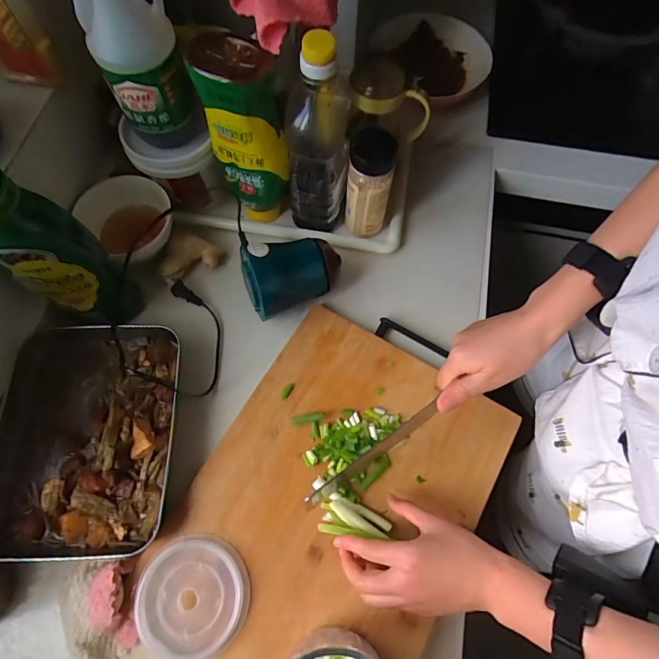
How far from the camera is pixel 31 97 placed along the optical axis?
1.622 ft

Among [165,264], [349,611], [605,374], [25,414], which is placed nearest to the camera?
[605,374]

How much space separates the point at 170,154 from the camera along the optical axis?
0.536m

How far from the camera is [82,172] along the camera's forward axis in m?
0.586

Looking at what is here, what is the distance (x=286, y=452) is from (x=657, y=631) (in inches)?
13.70

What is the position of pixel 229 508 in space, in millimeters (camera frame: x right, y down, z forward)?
(-109, 196, 461)

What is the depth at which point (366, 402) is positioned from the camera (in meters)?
0.519

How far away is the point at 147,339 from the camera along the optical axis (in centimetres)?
53.7

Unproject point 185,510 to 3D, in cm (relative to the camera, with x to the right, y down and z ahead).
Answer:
(-16.3, 20.4, 47.5)

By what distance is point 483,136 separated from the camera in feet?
2.379

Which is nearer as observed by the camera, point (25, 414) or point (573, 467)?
point (573, 467)

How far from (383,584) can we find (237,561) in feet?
0.517

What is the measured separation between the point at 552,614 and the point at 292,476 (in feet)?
0.884

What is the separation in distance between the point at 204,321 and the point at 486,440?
0.387m

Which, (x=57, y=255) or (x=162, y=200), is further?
(x=162, y=200)

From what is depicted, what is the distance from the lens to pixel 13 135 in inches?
18.75

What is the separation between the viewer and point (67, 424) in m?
0.508

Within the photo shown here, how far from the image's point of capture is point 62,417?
1.668 ft

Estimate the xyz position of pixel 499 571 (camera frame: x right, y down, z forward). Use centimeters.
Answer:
(14.6, 20.7, 36.0)

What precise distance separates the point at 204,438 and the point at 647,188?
0.518m

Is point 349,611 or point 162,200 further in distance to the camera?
point 162,200

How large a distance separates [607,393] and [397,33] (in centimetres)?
70.0

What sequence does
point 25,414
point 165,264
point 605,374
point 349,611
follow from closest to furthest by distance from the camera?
point 605,374 < point 349,611 < point 25,414 < point 165,264
